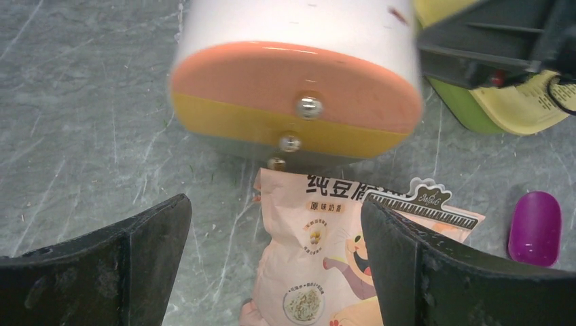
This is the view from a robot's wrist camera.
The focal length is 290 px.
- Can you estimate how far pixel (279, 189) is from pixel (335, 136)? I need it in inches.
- Around 3.2 inches.
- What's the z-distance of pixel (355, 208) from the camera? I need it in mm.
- I'd say 340 millimetres.
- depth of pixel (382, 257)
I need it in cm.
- Depth: 11.5 centimetres.
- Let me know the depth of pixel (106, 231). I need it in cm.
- Looks like 9.5 centimetres.
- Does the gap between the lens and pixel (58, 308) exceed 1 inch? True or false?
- true
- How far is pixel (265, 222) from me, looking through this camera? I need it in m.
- It's roughly 0.325 metres from the lens.
